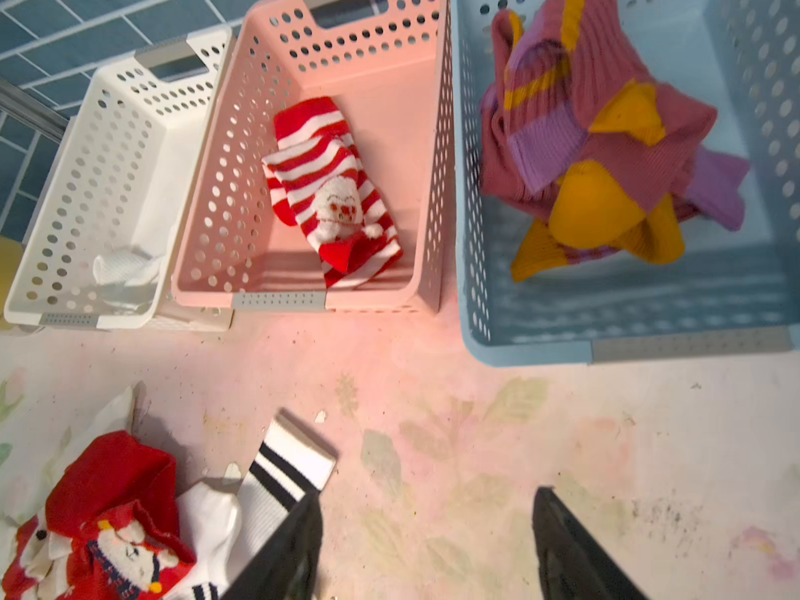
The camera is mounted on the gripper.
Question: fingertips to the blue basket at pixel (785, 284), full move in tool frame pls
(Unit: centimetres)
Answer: right 24.4 centimetres, up 0.3 centimetres, forward 14.8 centimetres

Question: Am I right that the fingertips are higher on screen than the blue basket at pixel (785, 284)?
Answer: no

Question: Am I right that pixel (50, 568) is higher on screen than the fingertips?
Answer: no

